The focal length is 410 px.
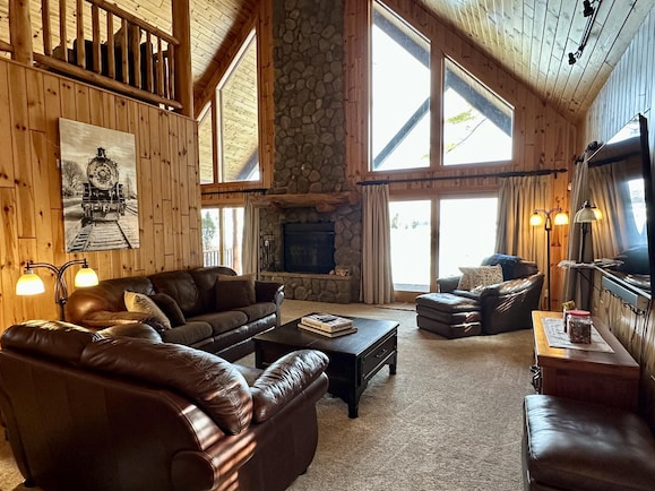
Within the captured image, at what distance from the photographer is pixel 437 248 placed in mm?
6560

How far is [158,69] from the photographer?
461 centimetres

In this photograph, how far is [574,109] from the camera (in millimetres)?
5181

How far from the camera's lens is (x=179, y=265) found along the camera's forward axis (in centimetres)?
479

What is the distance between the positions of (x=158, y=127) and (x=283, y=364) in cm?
356

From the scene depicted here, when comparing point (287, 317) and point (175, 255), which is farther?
point (287, 317)

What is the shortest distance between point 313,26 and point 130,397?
7.10 m

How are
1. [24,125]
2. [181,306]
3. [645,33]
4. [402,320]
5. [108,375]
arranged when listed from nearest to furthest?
[108,375] → [645,33] → [24,125] → [181,306] → [402,320]

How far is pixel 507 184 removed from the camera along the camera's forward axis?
5.93 metres

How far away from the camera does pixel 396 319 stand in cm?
573

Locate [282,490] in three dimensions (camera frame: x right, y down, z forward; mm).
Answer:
(-219, 1184, 1951)

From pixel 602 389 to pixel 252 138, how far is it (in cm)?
704

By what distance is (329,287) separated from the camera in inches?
271

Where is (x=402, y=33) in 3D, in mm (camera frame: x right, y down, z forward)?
(1199, -3412, 6674)

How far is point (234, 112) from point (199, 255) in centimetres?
421

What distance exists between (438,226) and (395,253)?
2.77 ft

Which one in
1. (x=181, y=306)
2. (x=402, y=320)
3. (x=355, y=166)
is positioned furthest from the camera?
(x=355, y=166)

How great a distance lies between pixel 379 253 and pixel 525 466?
497 cm

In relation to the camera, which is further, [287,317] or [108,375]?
[287,317]

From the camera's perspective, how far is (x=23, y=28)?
333 centimetres

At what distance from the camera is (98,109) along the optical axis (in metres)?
3.90

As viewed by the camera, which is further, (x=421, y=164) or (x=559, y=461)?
(x=421, y=164)

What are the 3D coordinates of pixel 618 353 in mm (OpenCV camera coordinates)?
(1668, 621, 2362)
